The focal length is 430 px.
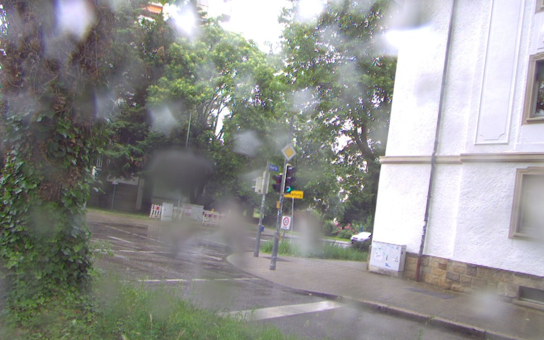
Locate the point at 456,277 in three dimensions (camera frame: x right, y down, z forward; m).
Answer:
(5.33, 2.98, 11.99)

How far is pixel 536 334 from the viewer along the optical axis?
7.69 metres

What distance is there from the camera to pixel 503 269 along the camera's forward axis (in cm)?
1115

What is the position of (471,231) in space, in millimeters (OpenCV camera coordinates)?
(5734, 1699, 12035)

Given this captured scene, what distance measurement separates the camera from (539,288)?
34.1 feet

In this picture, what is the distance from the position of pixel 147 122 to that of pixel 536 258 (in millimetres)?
29660

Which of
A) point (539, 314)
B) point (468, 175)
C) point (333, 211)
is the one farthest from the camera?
point (333, 211)

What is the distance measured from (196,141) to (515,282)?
2778cm

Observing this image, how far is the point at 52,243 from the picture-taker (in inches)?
163

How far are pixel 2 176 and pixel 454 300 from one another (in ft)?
142

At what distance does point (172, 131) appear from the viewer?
33793 millimetres

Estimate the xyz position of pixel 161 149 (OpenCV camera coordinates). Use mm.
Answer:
(-8358, -1445, 32746)

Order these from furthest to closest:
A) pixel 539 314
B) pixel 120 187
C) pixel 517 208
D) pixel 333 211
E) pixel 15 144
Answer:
pixel 333 211
pixel 120 187
pixel 15 144
pixel 517 208
pixel 539 314

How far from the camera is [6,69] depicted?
33.0 metres

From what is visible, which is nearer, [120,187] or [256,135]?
[256,135]

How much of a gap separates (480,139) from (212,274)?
8.41m

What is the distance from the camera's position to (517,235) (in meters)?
11.1

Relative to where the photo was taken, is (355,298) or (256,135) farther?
(256,135)

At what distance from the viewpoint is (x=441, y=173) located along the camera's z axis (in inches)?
524

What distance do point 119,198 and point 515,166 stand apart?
43.8 meters

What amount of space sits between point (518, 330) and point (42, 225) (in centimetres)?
829

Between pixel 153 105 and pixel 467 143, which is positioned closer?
pixel 467 143

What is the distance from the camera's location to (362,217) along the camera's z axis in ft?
213
